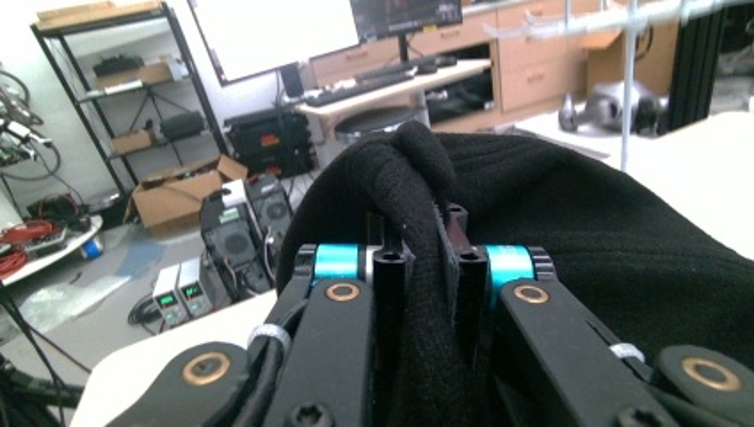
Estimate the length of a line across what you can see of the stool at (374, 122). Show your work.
Physical size ≈ 29.9 cm
Edge pixels: (337, 133), (417, 110)
Size in pixels = sqrt((417 - 337)^2 + (133 - 110)^2) = 83 px
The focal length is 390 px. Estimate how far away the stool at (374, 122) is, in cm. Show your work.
Distance from the camera = focal length * physical size / size in pixels = 390 * 29.9 / 83 = 140.5 cm
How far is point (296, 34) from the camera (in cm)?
151.3
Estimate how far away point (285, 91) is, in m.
1.693
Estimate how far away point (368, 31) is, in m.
1.725
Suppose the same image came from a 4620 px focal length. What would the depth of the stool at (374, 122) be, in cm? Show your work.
Distance from the camera = focal length * physical size / size in pixels = 4620 * 29.9 / 83 = 1664.3 cm
